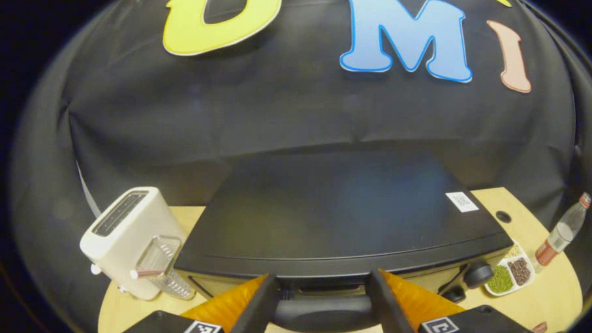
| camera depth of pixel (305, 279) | 13.2 cm |
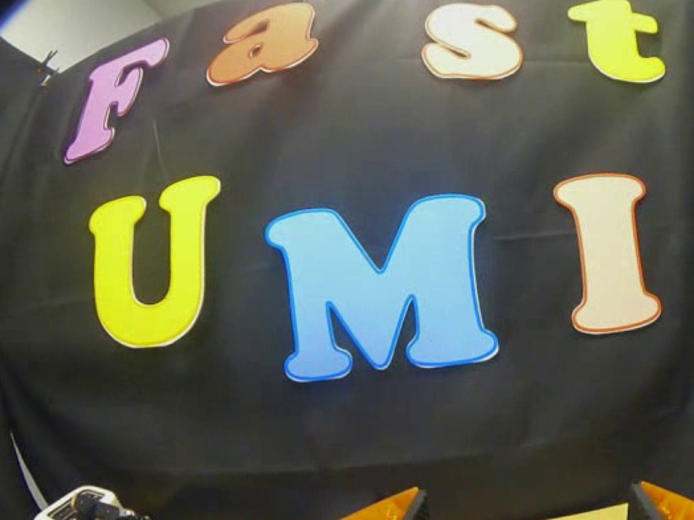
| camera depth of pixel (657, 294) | 57.8 cm |
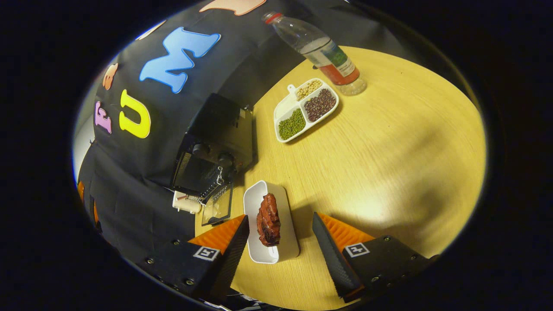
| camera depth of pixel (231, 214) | 35.2 cm |
